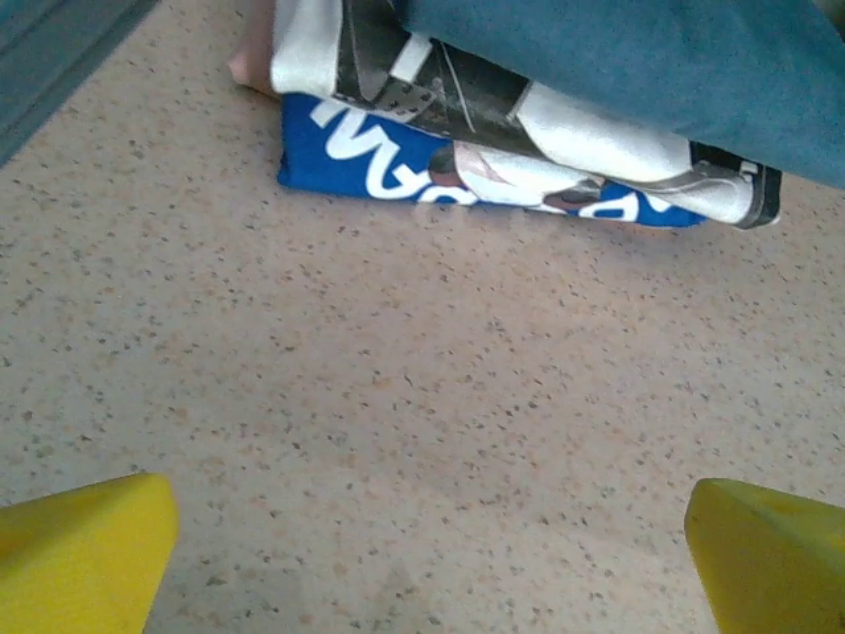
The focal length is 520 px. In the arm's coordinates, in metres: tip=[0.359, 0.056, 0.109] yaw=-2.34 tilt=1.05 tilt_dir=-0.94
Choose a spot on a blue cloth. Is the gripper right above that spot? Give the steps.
Blue cloth: pixel (737, 75)
Spot straight below the gripper: (347, 561)
Gap right in the image ≈ 0.104 m
Gap up in the image ≈ 0.145 m
Image right, in the arm's axes = (cos(yaw), sin(yaw)) = (cos(-2.34), sin(-2.34)) = (-0.696, -0.718)
Image up, in the arm's axes = (-sin(yaw), cos(yaw)) = (0.718, -0.696)
Move = gap right × image right + gap up × image up = 0.104 × (-0.696, -0.718) + 0.145 × (0.718, -0.696) = (0.032, -0.176) m
New position = tip + move = (0.359, 0.056) + (0.032, -0.176) = (0.391, -0.120) m
Length of the move = √(0.032² + (-0.176)²) = 0.179 m
Lined up (within 0.02 m)? 0.179 ≥ 0.02, so no
